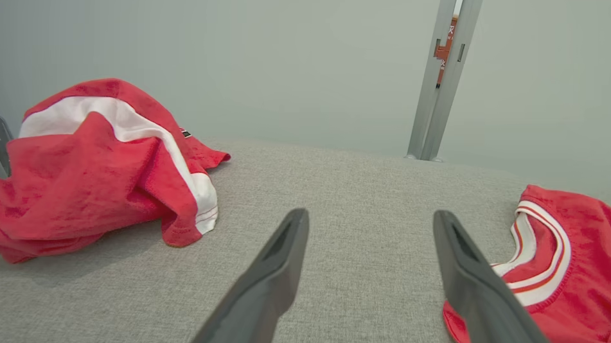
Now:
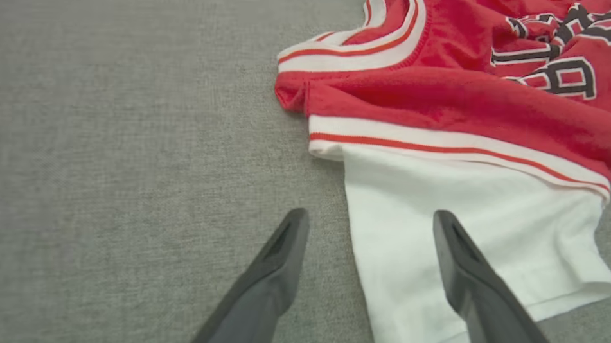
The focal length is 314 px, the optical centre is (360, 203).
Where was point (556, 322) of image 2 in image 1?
out of view
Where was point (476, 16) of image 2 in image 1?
out of view
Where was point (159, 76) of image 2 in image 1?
[370, 296]
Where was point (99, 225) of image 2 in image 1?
out of view
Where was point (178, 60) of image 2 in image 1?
[381, 281]
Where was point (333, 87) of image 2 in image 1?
hidden
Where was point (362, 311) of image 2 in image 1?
out of view
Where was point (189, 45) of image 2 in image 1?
[386, 265]
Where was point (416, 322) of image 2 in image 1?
out of view
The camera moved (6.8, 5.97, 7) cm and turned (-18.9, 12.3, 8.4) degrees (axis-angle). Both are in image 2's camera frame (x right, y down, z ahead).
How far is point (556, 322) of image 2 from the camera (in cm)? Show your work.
Match in image 1: out of view, so can't triangulate
Estimated depth ≈ 13.6 cm
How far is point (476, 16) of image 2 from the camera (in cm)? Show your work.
Match in image 1: out of view, so can't triangulate
Estimated depth ≈ 19.6 cm
